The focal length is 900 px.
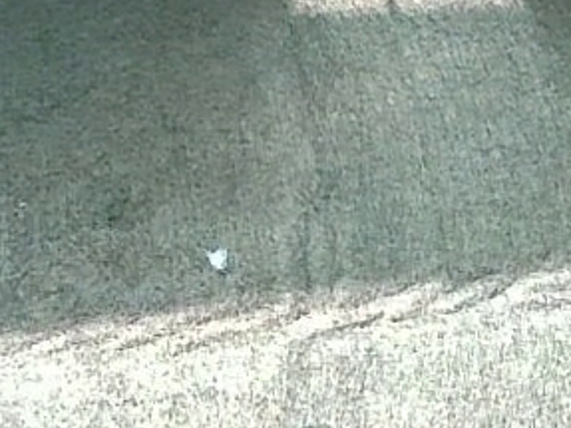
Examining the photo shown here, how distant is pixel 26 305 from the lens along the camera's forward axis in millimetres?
273

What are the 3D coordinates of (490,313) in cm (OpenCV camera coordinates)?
(6.5, 3.1, 28.2)

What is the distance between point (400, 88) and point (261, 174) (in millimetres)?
61

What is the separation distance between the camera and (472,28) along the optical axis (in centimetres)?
33.9

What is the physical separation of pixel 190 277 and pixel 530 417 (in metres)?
0.113

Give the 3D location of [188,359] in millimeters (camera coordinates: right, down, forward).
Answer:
(-29, 43, 268)

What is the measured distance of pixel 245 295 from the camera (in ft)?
0.916

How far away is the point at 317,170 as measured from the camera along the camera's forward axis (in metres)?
0.303

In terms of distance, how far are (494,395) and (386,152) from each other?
0.091 m

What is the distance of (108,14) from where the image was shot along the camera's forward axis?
0.329 metres

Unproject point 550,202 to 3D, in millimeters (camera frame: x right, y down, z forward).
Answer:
(90, -4, 303)

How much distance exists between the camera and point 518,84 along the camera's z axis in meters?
0.328

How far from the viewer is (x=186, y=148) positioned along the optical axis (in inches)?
11.98

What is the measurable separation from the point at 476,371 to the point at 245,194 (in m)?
0.093

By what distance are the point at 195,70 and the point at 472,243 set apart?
4.39 inches

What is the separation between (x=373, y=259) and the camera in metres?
0.289

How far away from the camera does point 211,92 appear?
316 millimetres

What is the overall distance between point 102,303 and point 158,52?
0.313 ft
